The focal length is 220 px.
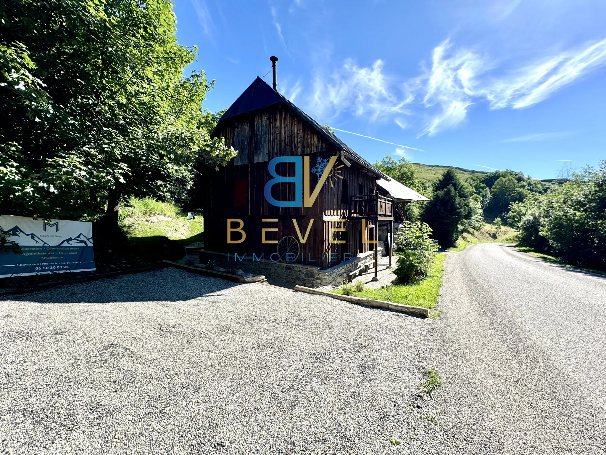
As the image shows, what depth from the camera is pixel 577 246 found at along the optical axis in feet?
55.1

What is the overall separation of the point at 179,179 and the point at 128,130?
24.8ft

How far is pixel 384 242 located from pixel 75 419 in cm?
1926

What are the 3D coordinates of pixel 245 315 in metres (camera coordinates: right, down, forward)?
(-1.40, 2.15, 5.47)

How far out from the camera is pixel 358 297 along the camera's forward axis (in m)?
6.71

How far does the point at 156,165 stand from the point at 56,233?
3769 millimetres

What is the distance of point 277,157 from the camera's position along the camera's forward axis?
10.6 metres

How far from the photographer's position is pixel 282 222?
10930 millimetres

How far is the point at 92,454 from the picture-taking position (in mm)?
2123

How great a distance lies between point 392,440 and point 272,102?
1183 centimetres

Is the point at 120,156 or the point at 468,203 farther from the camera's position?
the point at 468,203

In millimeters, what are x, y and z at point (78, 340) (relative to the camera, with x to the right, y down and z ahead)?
(-4010, 2014, 3996)

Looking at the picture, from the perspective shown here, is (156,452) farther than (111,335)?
No

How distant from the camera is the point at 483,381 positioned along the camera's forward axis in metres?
3.35

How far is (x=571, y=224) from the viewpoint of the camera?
17.5 m

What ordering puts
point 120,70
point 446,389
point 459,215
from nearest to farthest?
1. point 446,389
2. point 120,70
3. point 459,215

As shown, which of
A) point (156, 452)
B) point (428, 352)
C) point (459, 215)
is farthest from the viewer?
point (459, 215)

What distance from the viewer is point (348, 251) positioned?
12.2m

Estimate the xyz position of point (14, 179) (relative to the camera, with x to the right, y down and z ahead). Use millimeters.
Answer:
(-6840, -1125, 5293)

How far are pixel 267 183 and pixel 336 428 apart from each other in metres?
9.82

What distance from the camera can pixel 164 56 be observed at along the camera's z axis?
905 centimetres

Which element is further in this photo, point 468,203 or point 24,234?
point 468,203

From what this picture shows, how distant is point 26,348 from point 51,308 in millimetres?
2019
